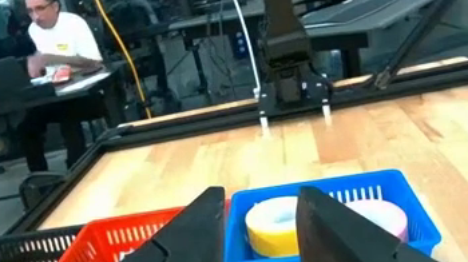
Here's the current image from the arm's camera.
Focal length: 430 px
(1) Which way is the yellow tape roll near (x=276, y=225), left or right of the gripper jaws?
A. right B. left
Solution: A.
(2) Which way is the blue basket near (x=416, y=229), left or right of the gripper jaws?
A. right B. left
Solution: A.
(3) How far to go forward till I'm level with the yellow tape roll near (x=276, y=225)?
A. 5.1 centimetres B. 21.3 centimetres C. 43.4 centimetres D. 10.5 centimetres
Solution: B.
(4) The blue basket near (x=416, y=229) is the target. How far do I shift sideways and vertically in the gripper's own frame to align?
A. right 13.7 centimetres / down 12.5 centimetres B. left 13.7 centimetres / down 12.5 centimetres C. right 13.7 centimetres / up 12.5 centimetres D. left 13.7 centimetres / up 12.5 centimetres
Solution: A.
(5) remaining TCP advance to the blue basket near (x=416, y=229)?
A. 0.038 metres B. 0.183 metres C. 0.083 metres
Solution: B.
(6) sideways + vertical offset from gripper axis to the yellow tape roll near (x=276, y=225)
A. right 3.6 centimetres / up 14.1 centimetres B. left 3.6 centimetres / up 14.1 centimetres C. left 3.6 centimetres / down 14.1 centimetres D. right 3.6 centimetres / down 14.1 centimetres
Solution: D.
